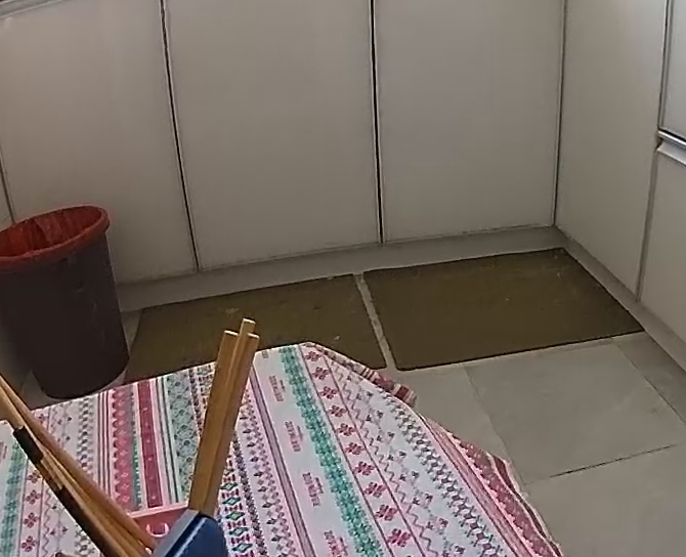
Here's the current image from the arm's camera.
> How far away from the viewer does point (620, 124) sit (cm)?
around 104.3 centimeters
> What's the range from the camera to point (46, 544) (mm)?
around 472 millimeters
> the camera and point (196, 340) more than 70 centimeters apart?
yes
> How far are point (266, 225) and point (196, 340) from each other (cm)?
around 28.1 centimeters
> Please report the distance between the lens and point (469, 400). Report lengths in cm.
around 100.2 centimeters
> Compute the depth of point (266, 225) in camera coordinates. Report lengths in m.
around 1.341 meters
